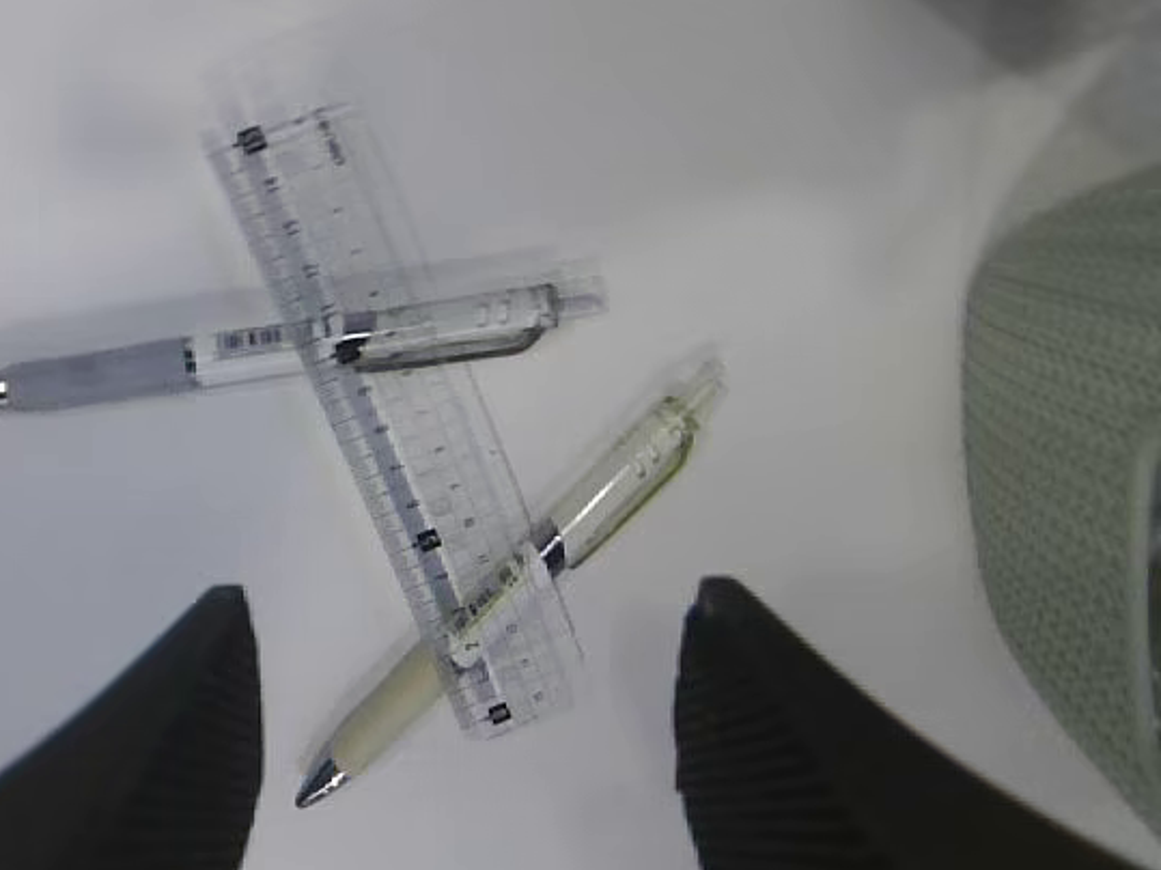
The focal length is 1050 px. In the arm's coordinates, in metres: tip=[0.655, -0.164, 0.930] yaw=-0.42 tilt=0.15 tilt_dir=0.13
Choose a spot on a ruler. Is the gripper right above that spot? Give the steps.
Ruler: at (315, 205)
Spot straight below the gripper: (379, 308)
Error right in the image ≈ -0.012 m
Error up in the image ≈ 0.023 m
Image right, in the arm's axes = (cos(yaw), sin(yaw)) = (cos(-0.42), sin(-0.42)) = (0.913, -0.408)
Image up, in the arm's axes = (-sin(yaw), cos(yaw)) = (0.408, 0.913)
Move = error right × image right + error up × image up = -0.012 × (0.913, -0.408) + 0.023 × (0.408, 0.913) = (-0.002, 0.026) m
New position = tip + move = (0.655, -0.164) + (-0.002, 0.026) = (0.653, -0.138) m
Length of the move = √((-0.002)² + 0.026²) = 0.026 m
Lined up (within 0.02 m)? 0.026 ≥ 0.02, so no
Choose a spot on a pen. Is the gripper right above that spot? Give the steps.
Pen: at (651, 451)
Spot straight below the gripper: (379, 308)
Error right in the image ≈ 0.066 m
Error up in the image ≈ -0.036 m
Image right, in the arm's axes = (cos(yaw), sin(yaw)) = (cos(-0.42), sin(-0.42)) = (0.913, -0.408)
Image up, in the arm's axes = (-sin(yaw), cos(yaw)) = (0.408, 0.913)
Move = error right × image right + error up × image up = 0.066 × (0.913, -0.408) + (-0.036) × (0.408, 0.913) = (0.046, -0.060) m
New position = tip + move = (0.655, -0.164) + (0.046, -0.060) = (0.701, -0.224) m
Length of the move = √(0.046² + (-0.060)²) = 0.076 m
Lined up (within 0.02 m)? 0.076 ≥ 0.02, so no
